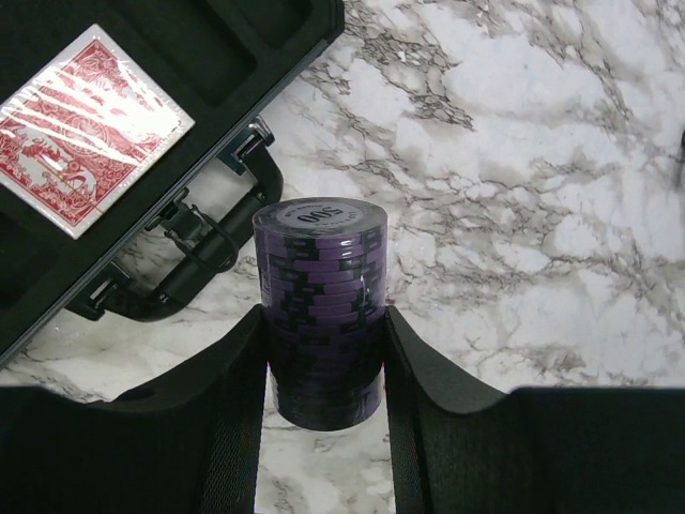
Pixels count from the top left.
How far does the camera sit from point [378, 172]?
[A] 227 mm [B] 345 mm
B
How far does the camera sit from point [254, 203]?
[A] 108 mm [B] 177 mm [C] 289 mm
C
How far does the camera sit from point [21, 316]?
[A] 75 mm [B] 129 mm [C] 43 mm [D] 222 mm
D
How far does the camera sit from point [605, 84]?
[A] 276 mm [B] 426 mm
B
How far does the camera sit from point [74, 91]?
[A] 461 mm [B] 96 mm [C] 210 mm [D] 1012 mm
C
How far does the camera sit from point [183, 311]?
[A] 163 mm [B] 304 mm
B
